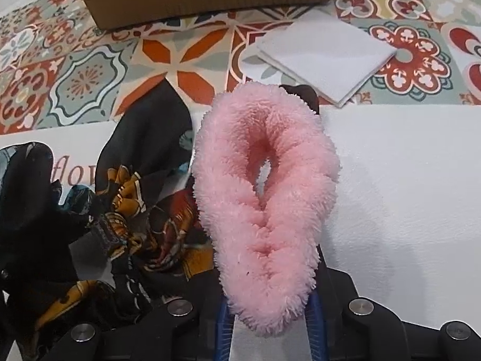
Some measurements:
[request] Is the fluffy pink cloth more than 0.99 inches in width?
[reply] yep
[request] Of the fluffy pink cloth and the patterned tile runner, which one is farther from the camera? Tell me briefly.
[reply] Farther: the patterned tile runner
